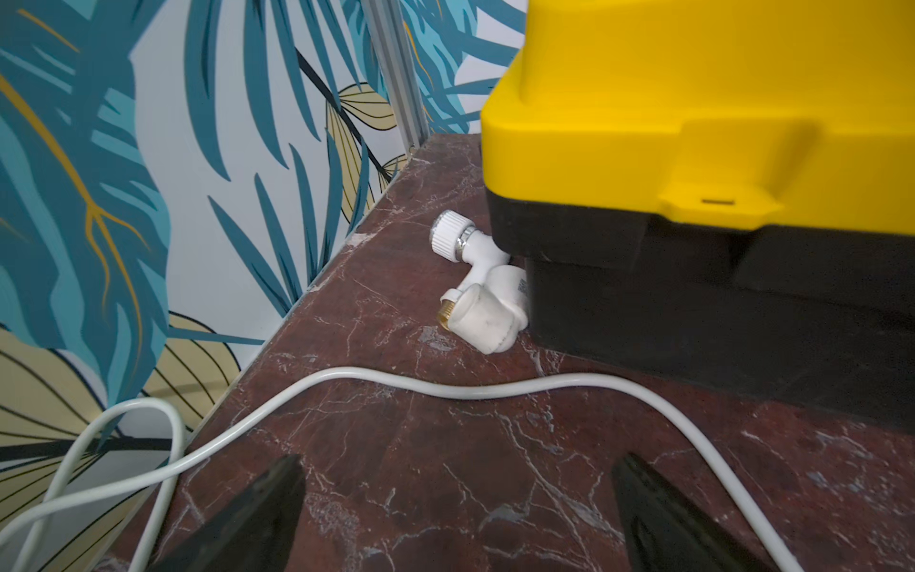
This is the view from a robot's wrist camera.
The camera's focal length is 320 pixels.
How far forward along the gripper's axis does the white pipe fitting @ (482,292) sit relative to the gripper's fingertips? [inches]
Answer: 4.6 inches from the fingertips.
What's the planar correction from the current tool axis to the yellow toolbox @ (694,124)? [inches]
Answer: 2.5 inches right and 3.4 inches up to line up with the yellow toolbox @ (694,124).
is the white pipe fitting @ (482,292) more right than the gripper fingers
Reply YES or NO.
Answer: YES.
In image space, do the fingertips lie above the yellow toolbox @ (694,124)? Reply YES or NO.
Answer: NO.
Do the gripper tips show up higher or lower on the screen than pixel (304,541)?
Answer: In the camera image, the gripper tips appear higher than pixel (304,541).
